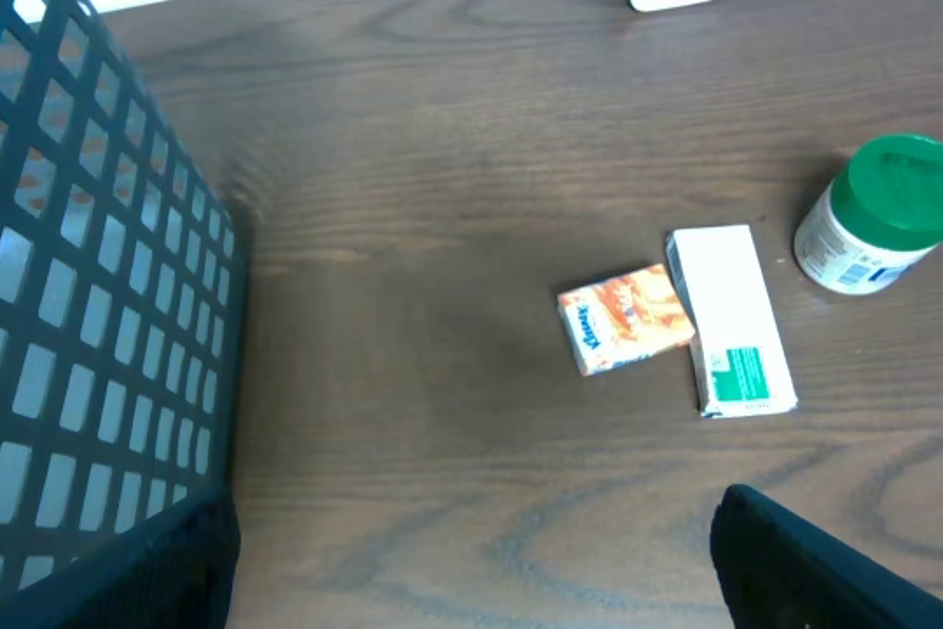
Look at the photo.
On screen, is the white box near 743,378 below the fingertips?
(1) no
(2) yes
1
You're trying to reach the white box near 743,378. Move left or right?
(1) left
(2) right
2
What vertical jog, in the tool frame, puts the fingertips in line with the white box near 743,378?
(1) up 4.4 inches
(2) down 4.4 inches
2
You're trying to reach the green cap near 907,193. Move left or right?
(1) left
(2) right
2
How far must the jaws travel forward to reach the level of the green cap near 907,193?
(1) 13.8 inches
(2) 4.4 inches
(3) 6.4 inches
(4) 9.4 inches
4
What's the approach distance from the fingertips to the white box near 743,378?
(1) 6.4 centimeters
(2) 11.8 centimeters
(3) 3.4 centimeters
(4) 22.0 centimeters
4
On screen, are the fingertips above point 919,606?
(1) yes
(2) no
1
